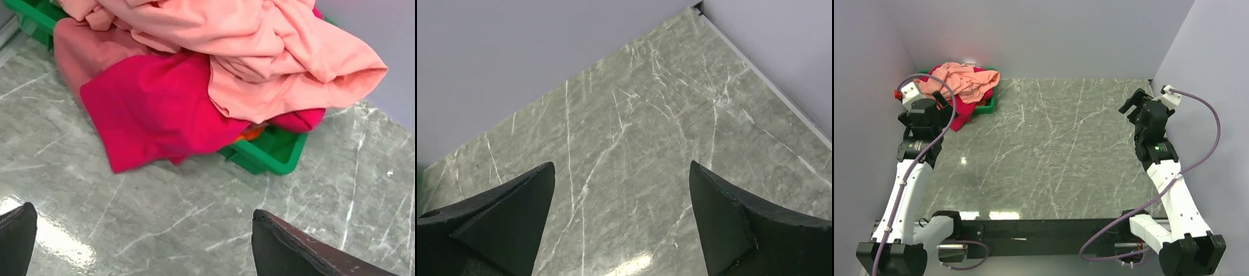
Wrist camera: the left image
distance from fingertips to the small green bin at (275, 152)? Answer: 34.4 centimetres
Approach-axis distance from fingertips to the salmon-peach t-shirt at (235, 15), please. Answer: 24.7 centimetres
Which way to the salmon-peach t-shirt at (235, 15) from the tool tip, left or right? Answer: Right
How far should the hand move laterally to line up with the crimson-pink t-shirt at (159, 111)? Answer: Right: 0.5 centimetres
